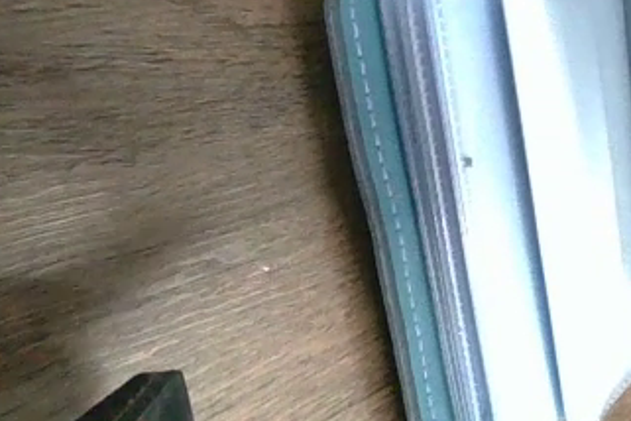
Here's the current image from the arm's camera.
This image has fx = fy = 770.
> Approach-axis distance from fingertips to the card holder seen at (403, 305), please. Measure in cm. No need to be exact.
3 cm from the fingertips.
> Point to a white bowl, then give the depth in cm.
There isn't a white bowl in this view.
